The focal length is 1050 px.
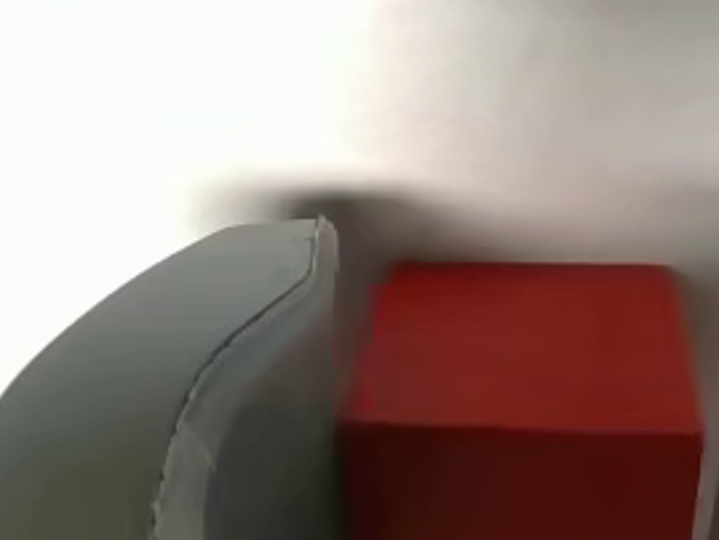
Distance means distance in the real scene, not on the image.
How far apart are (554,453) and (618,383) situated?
0.040 feet

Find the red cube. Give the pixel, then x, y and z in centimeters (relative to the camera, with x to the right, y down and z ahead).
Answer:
(519,450), at (1.8, 2.0, 11.5)

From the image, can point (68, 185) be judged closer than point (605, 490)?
No

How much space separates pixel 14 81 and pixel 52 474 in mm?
80

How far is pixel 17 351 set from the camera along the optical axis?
169 mm

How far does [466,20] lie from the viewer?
13.2cm

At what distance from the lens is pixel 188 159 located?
0.15m

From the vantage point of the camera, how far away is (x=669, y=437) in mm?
111

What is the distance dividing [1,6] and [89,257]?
3.9 cm

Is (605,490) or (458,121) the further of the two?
(458,121)

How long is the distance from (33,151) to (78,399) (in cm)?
7.1

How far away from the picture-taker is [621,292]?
13.8 centimetres

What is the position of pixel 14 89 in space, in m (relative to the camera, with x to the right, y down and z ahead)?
(-0.048, -0.025, 0.146)

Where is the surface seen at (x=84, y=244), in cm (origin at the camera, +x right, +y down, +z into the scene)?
(-4.2, -0.4, 15.7)

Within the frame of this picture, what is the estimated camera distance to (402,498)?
12.0 cm

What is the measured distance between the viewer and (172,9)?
0.449 feet

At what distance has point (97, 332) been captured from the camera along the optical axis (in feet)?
0.32
